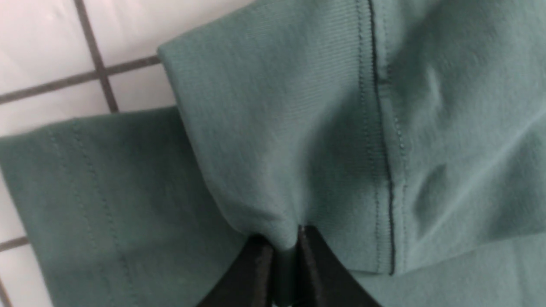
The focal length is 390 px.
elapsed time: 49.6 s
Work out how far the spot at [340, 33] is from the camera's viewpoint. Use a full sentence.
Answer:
The distance between the camera and the spot at [340, 33] comes out to 10.5 centimetres.
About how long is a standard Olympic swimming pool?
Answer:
An Olympic swimming pool is 50 metres long.
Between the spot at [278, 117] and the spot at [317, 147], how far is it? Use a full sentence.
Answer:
Measured point to point, the spot at [317, 147] and the spot at [278, 117] are 1.7 centimetres apart.
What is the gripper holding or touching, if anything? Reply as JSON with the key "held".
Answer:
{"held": "green fabric"}
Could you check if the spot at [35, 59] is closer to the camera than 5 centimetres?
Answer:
No
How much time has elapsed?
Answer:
49.6 s
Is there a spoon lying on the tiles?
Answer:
No, there isn't.
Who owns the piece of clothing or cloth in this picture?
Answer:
Can't tell from the photo.
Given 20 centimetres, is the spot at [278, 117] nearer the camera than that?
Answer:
Yes
